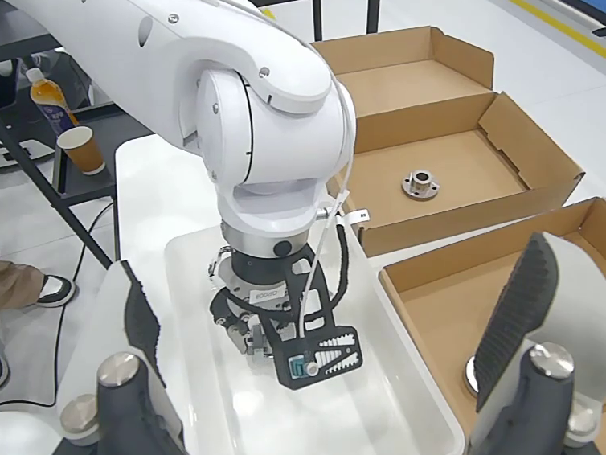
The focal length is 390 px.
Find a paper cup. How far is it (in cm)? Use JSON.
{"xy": [78, 143], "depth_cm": 86.2}
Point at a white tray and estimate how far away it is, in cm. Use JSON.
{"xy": [350, 432], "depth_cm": 37.5}
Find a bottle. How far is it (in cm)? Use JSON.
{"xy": [46, 93], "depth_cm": 87.5}
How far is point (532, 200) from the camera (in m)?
0.537
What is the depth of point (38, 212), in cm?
134.3
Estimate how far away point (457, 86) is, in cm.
72.5
